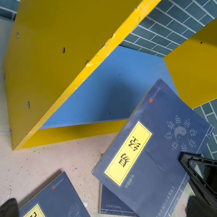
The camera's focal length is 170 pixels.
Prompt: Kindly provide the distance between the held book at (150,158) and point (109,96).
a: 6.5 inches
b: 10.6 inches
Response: a

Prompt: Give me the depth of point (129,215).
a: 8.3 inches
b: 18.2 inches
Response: b

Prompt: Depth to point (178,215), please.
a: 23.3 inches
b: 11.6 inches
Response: a

